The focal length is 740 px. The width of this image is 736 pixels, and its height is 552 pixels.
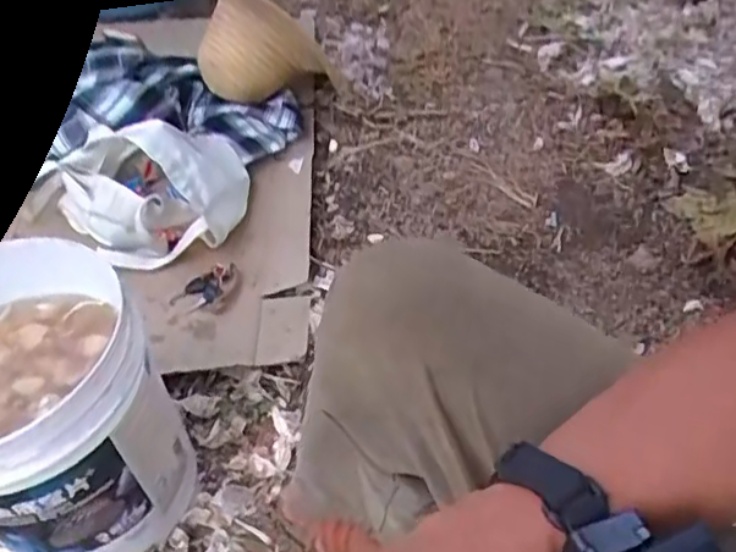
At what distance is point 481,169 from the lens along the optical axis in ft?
4.59

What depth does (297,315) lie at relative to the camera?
3.695ft

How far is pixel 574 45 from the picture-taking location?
1713 mm

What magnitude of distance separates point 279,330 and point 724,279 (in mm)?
722

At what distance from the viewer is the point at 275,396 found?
3.326 feet

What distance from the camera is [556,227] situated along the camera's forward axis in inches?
51.10

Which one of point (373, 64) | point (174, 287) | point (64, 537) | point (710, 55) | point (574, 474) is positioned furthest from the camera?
point (710, 55)

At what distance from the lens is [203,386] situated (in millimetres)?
1020

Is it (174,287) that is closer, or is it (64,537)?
(64,537)

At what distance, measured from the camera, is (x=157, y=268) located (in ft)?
3.95

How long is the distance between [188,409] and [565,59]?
3.823 ft

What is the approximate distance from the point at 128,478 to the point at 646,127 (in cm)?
117.6

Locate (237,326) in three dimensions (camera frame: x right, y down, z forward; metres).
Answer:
(-0.197, 0.077, 1.114)

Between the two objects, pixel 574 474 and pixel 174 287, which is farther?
pixel 174 287

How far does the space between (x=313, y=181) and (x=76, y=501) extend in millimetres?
753

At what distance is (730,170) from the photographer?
1435mm

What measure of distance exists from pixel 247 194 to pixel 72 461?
0.68 meters

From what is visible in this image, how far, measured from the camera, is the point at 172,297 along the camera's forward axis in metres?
1.15

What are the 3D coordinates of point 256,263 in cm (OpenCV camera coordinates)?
(-18.1, -2.1, 119.0)

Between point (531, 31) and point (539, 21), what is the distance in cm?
4.5

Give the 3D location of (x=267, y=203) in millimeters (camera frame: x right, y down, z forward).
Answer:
(-176, -127, 1284)

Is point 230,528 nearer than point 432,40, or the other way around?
point 230,528

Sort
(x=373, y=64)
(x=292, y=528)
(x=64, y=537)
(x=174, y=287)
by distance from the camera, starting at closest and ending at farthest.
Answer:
(x=64, y=537) < (x=292, y=528) < (x=174, y=287) < (x=373, y=64)
